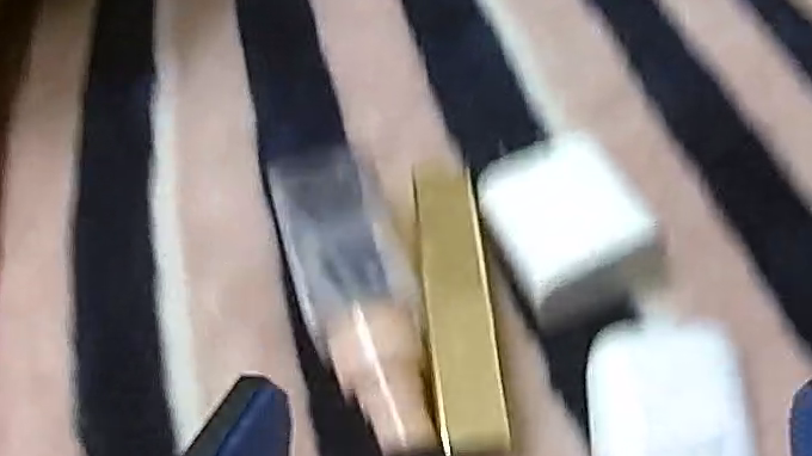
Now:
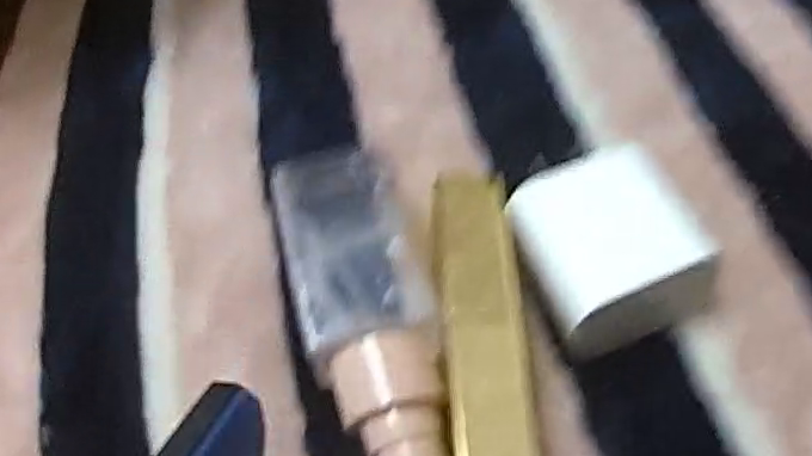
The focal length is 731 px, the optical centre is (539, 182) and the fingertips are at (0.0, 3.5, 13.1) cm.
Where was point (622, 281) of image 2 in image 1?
[578, 253]
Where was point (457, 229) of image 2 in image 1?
[432, 215]
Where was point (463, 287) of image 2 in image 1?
[438, 264]
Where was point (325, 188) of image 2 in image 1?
[318, 187]
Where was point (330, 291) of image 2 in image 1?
[325, 277]
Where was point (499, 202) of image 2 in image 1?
[471, 189]
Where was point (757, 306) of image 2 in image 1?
[704, 273]
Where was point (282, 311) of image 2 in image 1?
[284, 297]
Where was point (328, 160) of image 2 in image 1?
[320, 162]
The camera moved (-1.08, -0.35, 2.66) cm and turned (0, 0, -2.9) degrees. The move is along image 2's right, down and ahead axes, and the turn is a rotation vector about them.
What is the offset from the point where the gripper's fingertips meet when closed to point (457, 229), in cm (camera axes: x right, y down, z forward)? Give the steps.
Same point in image 1: (432, 215)
Lens distortion: small
Corrected for the turn = (432, 215) rotated by (0, 0, 2.9) degrees = (430, 210)
Parallax in x = 430 - 457 = -27 px
Pixels from centre = 430 - 539 = -109 px
Depth = (focal length * move right - pixels from centre * move ahead) / parallax = (731 * (-1.08) - (-109) * 2.66) / (-27) = (-789.48 - (-289.94)) / (-27) = -499.54 / (-27) = 18.5 cm
Right of the camera = (x - centre x) * depth / focal length = (457 - 539) * 18.5 / 731 = -2.1 cm
Down from the camera = (y - centre y) * depth / focal length = (229 - 182) * 18.5 / 731 = 1.2 cm
From the fingertips = (right, down, depth) - fingertips = (-2.1, 1.2, 18.5) - (0.0, 3.5, 13.1) = (-2.1, -2.3, 5.4) cm
If I closed now, would that point be between the fingertips? no
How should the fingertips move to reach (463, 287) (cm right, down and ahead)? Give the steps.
Same point in image 1: (438, 264)
Lens distortion: small
Corrected for the turn = (438, 264) rotated by (0, 0, 2.9) degrees = (434, 259)
Parallax in x = 434 - 463 = -29 px
Pixels from centre = 434 - 539 = -105 px
Depth = (focal length * move right - pixels from centre * move ahead) / parallax = (731 * (-1.08) - (-105) * 2.66) / (-29) = (-789.48 - (-279.3)) / (-29) = -510.18 / (-29) = 17.6 cm
Right of the camera = (x - centre x) * depth / focal length = (463 - 539) * 17.6 / 731 = -1.8 cm
Down from the camera = (y - centre y) * depth / focal length = (287 - 182) * 17.6 / 731 = 2.5 cm
From the fingertips = (right, down, depth) - fingertips = (-1.8, 2.5, 17.6) - (0.0, 3.5, 13.1) = (-1.8, -1.0, 4.5) cm
If I closed now, would that point be between the fingertips? no
